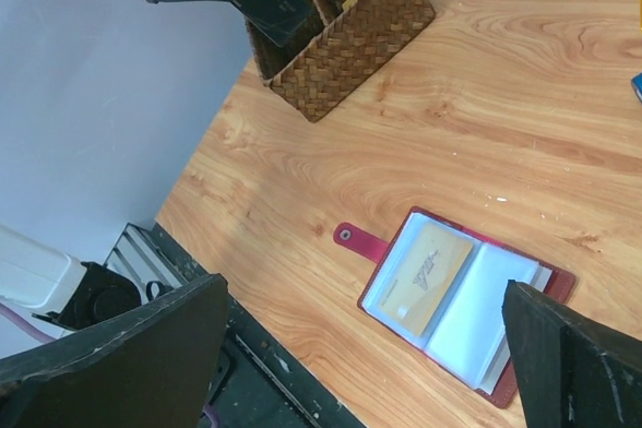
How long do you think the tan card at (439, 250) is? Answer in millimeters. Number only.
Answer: 84
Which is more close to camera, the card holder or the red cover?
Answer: card holder
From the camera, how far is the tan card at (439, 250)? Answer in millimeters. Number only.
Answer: 381
